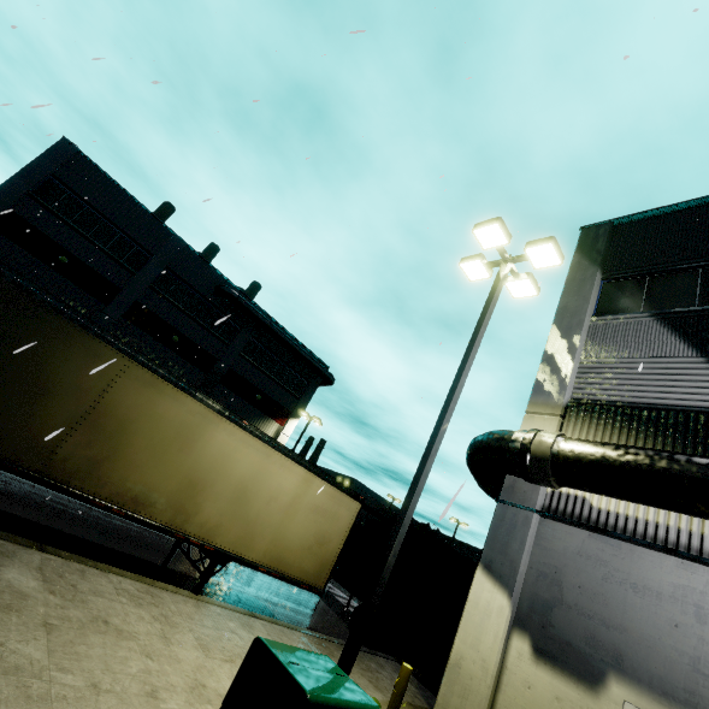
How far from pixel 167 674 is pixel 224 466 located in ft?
13.8

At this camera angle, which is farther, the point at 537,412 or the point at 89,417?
the point at 537,412

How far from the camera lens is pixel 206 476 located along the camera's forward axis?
892 centimetres

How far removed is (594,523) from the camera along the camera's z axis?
316 inches

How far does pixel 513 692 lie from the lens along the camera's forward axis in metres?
7.25

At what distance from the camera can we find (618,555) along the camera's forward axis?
743cm

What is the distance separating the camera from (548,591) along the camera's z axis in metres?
7.83

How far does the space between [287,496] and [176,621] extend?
11.8 ft

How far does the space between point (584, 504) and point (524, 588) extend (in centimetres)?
221

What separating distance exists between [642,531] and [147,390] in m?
10.4

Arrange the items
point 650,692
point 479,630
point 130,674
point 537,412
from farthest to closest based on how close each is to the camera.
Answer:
point 537,412 > point 479,630 > point 650,692 > point 130,674

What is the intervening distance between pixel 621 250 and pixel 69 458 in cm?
1533

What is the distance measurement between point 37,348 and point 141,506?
3.62 m

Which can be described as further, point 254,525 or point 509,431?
point 254,525

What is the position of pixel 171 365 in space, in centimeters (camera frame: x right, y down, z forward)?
(-1320, 79, 2830)

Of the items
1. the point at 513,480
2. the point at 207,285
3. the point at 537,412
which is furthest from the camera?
the point at 207,285

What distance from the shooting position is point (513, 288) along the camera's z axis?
9.93 m

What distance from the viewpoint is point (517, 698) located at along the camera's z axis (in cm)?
716

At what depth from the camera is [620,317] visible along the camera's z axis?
34.4 feet

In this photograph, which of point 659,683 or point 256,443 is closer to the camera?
point 659,683

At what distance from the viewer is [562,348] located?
10851 millimetres

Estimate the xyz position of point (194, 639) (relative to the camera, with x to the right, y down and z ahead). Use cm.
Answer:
(-276, 494, 680)

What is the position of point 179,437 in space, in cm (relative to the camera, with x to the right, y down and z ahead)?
(-381, 182, 857)
